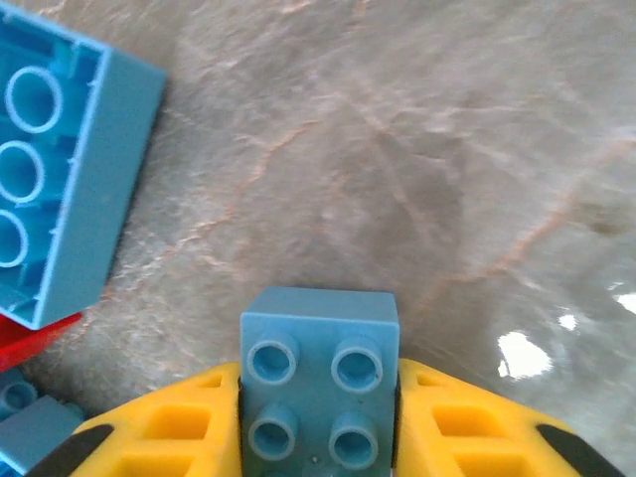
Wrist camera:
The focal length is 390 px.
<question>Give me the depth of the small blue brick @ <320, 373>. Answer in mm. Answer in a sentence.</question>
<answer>The small blue brick @ <320, 373> appears at a camera distance of 77 millimetres.</answer>
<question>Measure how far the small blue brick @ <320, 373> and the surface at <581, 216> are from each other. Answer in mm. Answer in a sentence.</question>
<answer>The distance from the small blue brick @ <320, 373> to the surface at <581, 216> is 66 millimetres.</answer>
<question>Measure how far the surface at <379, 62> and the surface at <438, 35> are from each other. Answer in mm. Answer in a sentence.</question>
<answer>A straight line from the surface at <379, 62> to the surface at <438, 35> would be 14 millimetres long.</answer>
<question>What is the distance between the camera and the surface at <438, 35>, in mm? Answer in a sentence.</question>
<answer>The camera sees the surface at <438, 35> at a depth of 84 millimetres.</answer>
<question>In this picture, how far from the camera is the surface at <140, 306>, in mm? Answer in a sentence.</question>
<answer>From where the picture was taken, the surface at <140, 306> is about 108 millimetres away.</answer>
